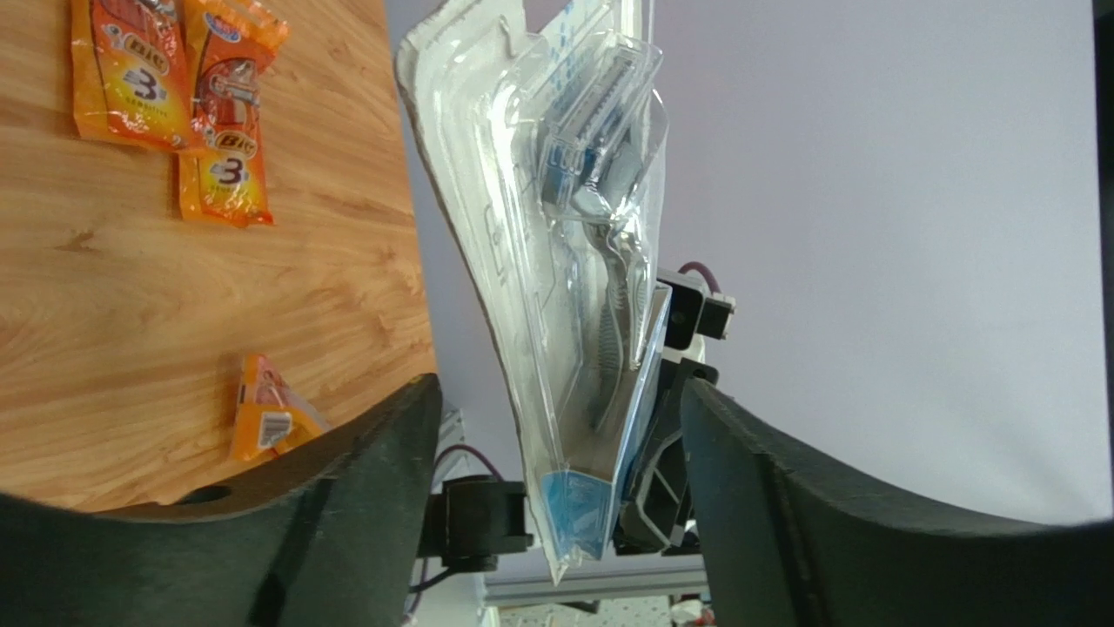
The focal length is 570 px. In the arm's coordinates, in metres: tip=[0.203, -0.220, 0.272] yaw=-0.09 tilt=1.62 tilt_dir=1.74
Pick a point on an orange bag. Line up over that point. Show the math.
Orange bag: at (125, 46)
Going straight down, the gripper lands: left of the picture
Gap right in the picture ≈ -0.096 m, after correcting for the viewing angle (in raw pixels, the point is right of the landing spot)
Gap up in the picture ≈ 0.237 m
Picture right, in the arm's axes = (cos(yaw), sin(yaw)) = (cos(-0.09), sin(-0.09)) = (0.996, -0.090)
Picture up, in the arm's axes = (-sin(yaw), cos(yaw)) = (0.090, 0.996)
Move = gap right × picture right + gap up × picture up = -0.096 × (0.996, -0.090) + 0.237 × (0.090, 0.996) = (-0.074, 0.245) m
Target = tip + move = (0.203, -0.220) + (-0.074, 0.245) = (0.129, 0.025) m
Distance to move = √((-0.074)² + 0.245²) = 0.256 m
Already lined up (within 0.02 m)? 0.256 ≥ 0.02, so no
